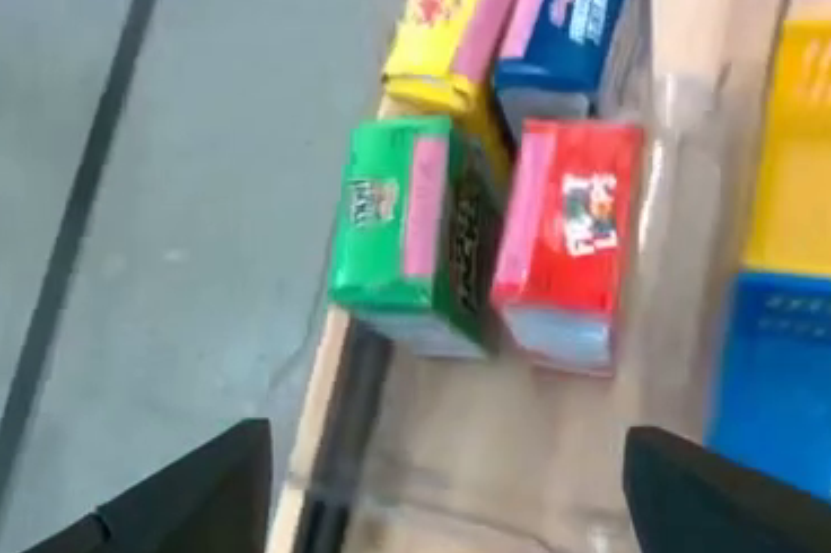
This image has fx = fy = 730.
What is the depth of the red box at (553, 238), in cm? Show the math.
Actual size ~ 4.3 cm
Opposite edges: (505, 231), (632, 252)
Size in pixels = sqrt((632 - 505)**2 + (252 - 231)**2) = 129 px
Distance = focal length * actual size / size in pixels = 730 * 4.3 / 129 = 24.3 cm
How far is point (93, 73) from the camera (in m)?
1.730
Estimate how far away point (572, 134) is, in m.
0.253
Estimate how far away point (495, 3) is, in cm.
27.3
